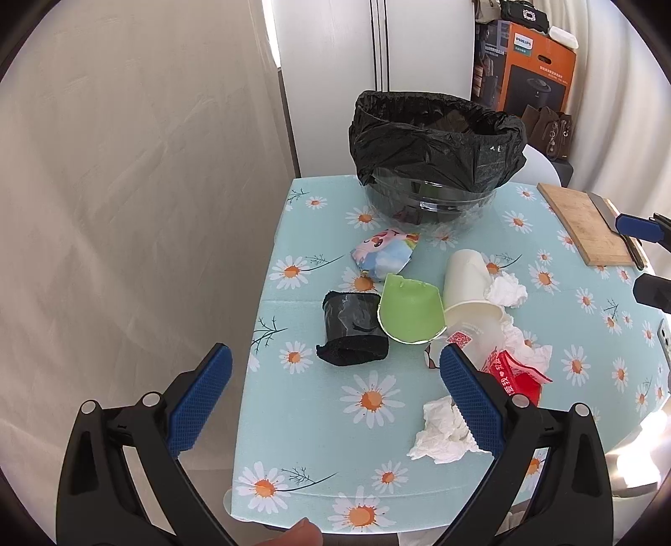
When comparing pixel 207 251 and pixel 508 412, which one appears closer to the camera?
pixel 508 412

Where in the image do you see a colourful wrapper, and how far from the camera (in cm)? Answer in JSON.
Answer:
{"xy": [384, 251], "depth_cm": 33.7}

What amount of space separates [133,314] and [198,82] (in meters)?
0.524

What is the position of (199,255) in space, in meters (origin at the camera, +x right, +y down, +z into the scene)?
(-0.300, -0.039, 0.515)

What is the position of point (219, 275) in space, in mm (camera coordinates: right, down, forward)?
(-289, 7, 603)

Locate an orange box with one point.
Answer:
[533,71]

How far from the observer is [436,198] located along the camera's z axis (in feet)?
0.998

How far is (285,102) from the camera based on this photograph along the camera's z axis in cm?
115.3

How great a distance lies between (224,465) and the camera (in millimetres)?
490

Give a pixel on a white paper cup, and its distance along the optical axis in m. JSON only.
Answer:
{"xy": [468, 281], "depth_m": 0.267}

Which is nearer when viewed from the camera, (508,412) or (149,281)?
(508,412)

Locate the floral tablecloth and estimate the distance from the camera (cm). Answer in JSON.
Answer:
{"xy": [318, 420], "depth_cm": 24.6}

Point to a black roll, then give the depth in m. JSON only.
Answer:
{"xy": [352, 328], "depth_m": 0.256}

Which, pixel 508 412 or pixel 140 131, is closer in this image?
pixel 508 412

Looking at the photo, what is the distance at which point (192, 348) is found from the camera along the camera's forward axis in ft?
1.530

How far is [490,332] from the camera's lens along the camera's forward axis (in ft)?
0.808

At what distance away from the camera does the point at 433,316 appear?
27.5 centimetres

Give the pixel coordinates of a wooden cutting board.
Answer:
(587, 222)

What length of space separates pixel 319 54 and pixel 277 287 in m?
1.226

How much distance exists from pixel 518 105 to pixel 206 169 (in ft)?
4.321

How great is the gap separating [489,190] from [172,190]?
53.8cm

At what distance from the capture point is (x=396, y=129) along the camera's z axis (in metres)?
0.256

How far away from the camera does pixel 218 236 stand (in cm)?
59.5
